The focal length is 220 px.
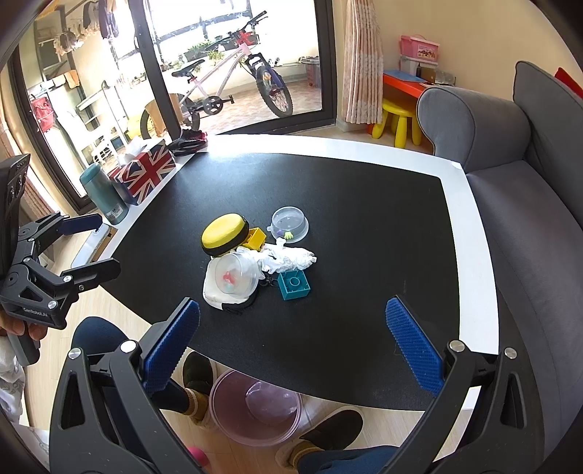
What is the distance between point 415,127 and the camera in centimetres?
116.1

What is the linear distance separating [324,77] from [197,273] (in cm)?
148.4

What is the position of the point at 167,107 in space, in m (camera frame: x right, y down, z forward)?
(-0.762, -0.791, 1.054)

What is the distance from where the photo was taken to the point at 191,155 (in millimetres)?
573

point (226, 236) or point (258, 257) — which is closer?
point (258, 257)

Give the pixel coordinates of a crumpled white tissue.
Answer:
(287, 257)

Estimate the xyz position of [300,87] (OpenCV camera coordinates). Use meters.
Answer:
(0.103, -1.771, 2.238)

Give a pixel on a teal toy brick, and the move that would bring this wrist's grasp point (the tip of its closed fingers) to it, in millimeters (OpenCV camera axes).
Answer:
(294, 284), offset (3, 22, 142)

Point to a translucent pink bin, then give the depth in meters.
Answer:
(254, 406), 0.527 meters

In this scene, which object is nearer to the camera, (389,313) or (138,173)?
(389,313)

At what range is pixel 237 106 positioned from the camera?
6.411ft

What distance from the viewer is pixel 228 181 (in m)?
0.46

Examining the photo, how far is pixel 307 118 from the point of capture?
144.1 cm

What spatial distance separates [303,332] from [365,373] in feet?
0.30

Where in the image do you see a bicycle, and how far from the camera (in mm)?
[213, 105], 1366 mm

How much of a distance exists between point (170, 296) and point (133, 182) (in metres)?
0.32

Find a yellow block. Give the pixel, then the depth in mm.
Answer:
(255, 237), 322 mm

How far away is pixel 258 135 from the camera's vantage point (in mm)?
588

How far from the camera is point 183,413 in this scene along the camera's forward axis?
0.40 m

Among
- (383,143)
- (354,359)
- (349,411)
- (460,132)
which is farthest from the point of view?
(383,143)

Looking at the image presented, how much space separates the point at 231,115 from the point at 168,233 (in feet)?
6.11

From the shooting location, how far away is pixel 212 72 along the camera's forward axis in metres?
1.24

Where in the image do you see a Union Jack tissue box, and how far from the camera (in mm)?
[145, 171], 457 mm
